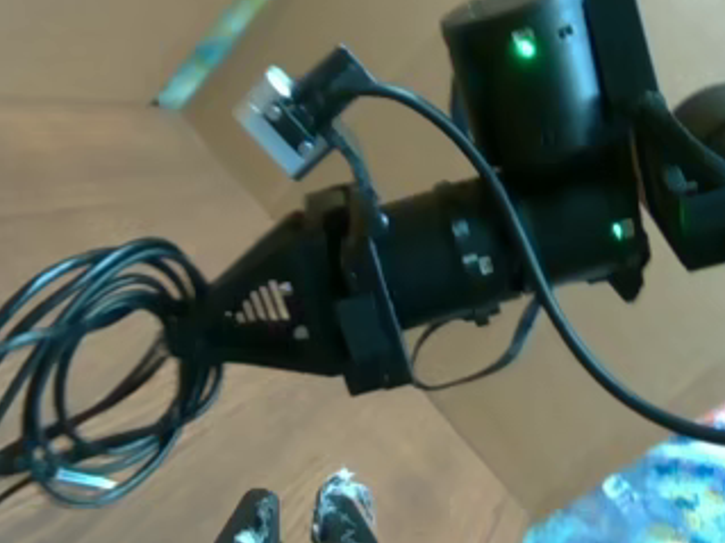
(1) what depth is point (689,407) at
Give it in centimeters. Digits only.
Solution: 98
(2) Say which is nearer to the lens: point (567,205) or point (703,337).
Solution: point (567,205)
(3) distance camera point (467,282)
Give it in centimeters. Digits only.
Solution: 31
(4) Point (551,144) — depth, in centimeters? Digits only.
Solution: 29
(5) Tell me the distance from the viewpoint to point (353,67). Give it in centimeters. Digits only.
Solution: 29
